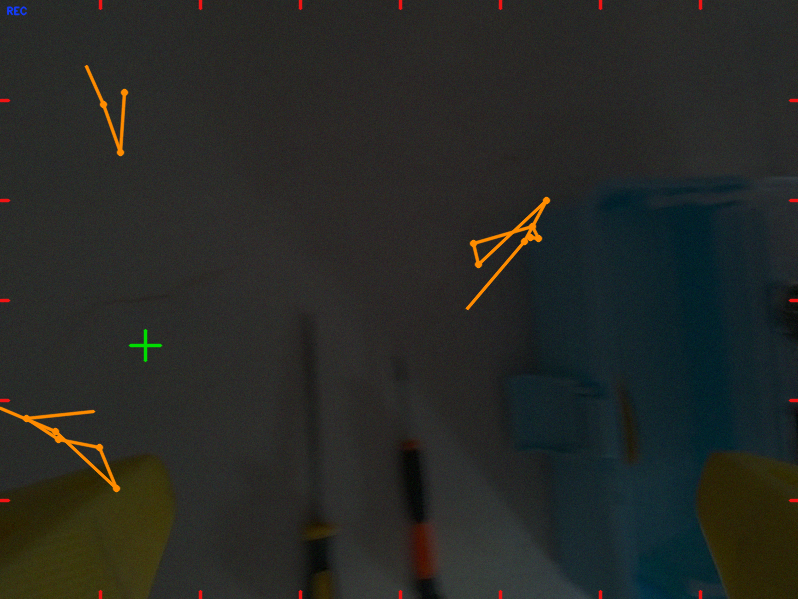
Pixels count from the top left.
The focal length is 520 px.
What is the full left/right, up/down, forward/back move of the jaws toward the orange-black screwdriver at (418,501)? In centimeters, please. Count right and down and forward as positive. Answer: -0.6, +16.6, +14.5
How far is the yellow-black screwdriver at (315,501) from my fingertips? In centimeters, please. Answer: 21.4
